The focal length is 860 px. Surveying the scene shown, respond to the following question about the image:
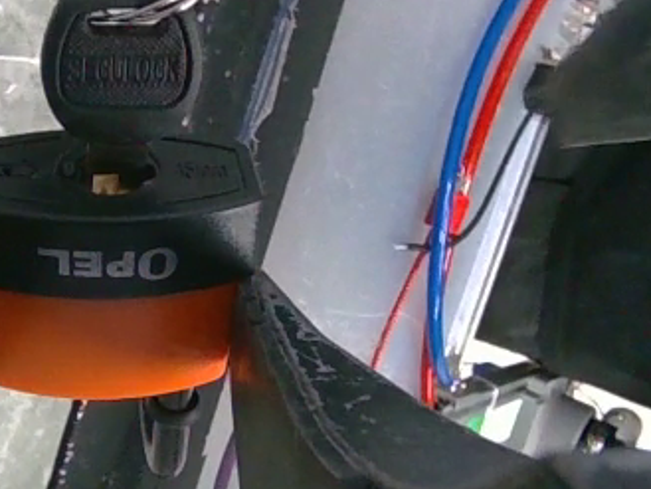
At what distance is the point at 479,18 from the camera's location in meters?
0.654

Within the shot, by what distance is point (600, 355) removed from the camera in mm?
1034

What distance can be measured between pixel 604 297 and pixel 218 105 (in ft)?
2.304

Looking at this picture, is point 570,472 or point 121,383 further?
point 121,383

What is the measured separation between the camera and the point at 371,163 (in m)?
0.584

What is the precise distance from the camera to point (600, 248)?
3.340 feet

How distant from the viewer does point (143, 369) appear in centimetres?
12.9

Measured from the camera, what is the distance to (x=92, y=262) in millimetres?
119

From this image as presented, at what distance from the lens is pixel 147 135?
0.119m

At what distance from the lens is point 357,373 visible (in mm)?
98

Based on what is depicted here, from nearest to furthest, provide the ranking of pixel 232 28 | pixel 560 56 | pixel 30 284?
pixel 30 284 < pixel 232 28 < pixel 560 56

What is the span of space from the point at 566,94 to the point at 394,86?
0.407 meters

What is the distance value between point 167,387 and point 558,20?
749mm

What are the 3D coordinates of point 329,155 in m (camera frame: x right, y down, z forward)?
(0.001, -0.055, 0.530)

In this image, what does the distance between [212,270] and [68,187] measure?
0.081 ft

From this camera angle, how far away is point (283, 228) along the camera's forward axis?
1.687ft

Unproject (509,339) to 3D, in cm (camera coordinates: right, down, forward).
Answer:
(19.7, 10.3, 102.0)

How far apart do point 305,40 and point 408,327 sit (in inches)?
13.71

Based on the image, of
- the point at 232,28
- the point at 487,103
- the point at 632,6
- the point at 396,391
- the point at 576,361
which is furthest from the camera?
the point at 576,361

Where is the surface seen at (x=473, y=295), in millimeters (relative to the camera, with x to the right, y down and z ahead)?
(136, 47, 867)

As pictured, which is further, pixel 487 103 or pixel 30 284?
pixel 487 103

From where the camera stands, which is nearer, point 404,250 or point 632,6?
point 632,6

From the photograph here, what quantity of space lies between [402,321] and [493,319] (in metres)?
0.257
